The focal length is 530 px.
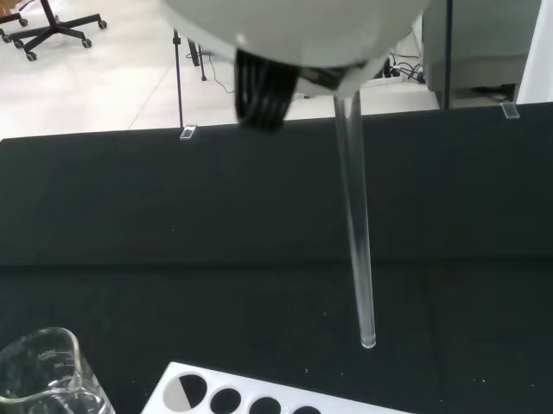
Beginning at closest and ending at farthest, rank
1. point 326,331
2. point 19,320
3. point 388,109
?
point 326,331 < point 19,320 < point 388,109

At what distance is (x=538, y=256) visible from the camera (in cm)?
54.7

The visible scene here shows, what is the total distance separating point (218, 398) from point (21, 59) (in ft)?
12.324

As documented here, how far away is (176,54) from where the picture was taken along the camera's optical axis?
2.274 metres

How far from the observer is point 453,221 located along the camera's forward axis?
608mm

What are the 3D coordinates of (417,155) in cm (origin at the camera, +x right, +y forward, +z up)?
(19.0, 72.5, 7.2)

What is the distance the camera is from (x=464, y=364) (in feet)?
1.505

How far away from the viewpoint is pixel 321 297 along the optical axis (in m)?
0.539

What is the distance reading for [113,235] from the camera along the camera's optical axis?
669 mm

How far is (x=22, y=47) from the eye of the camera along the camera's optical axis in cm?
366.5

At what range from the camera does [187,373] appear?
15.15 inches

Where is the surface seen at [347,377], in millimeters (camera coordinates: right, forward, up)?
(60, 463, -149)

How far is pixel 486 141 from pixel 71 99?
8.628 ft

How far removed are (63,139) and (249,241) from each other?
46.0cm

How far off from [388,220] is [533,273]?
163 mm

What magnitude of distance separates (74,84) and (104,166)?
2.520m

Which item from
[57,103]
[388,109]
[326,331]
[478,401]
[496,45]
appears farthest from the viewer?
[57,103]

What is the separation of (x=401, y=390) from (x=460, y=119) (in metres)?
0.474

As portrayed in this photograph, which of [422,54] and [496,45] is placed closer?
[496,45]

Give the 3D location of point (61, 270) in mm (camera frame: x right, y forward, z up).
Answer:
(-256, 627, -74)

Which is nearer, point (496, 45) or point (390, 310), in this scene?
point (390, 310)

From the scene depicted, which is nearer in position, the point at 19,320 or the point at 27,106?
the point at 19,320

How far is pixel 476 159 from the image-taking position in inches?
27.50
